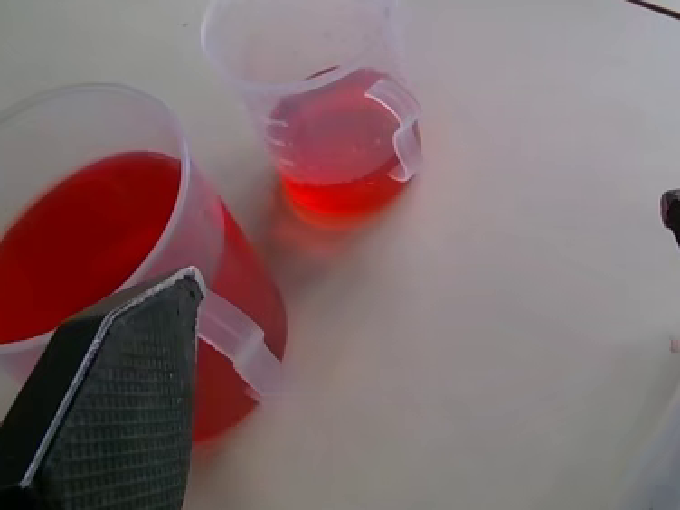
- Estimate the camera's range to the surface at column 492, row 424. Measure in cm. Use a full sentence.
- From the lens, the surface at column 492, row 424 is about 22.0 cm away.
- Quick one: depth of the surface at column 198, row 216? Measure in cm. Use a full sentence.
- The surface at column 198, row 216 sits 19.2 cm from the camera.
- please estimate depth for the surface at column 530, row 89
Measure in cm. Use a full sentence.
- The camera sees the surface at column 530, row 89 at a depth of 27.8 cm.
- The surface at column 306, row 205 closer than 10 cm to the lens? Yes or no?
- No.
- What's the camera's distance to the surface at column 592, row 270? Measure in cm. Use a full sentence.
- From where the picture was taken, the surface at column 592, row 270 is about 23.7 cm away.
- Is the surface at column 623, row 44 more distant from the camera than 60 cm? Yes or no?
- No.
